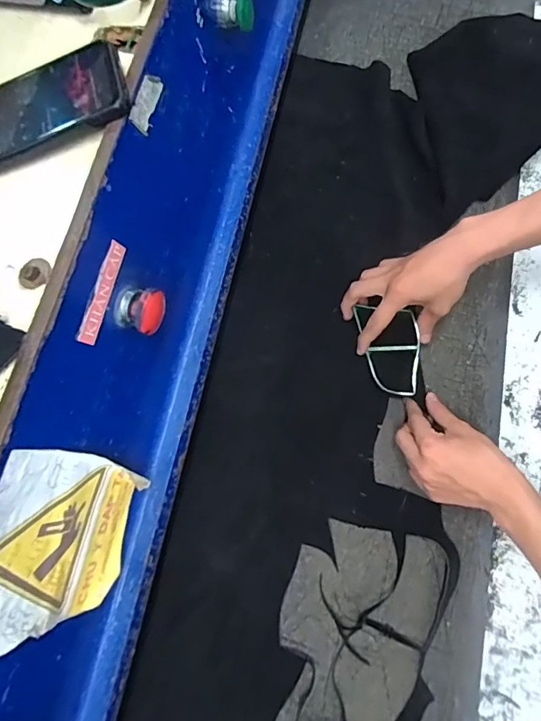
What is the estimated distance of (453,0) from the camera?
1.997 ft

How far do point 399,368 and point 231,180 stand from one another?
0.298 m

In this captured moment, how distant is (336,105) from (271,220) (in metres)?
0.206

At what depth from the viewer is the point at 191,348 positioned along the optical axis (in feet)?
1.702

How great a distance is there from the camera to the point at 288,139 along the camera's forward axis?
2.120 ft

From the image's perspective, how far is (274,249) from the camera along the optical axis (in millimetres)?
606

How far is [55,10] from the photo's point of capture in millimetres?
394

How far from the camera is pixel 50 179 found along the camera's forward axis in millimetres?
364

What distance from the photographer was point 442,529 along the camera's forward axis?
1.698 ft

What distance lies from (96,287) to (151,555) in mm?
273

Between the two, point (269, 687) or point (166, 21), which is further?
point (269, 687)

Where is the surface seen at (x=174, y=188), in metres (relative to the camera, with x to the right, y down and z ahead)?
(-0.087, -0.166, 0.436)

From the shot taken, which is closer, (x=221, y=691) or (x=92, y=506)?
(x=92, y=506)

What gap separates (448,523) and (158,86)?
52.0cm

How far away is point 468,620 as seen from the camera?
0.499 m

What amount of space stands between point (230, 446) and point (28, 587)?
0.726 ft

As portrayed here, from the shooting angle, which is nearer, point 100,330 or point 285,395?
point 100,330

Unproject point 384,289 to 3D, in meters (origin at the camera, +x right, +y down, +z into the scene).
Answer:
(0.130, -0.083, 0.500)

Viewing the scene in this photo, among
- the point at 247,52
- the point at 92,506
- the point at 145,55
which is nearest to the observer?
the point at 145,55

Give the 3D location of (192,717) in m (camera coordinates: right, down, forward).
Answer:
(-0.067, 0.346, 0.542)

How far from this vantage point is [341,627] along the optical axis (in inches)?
20.75

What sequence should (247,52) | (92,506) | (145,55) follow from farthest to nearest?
(247,52), (92,506), (145,55)

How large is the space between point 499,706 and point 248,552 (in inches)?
11.75
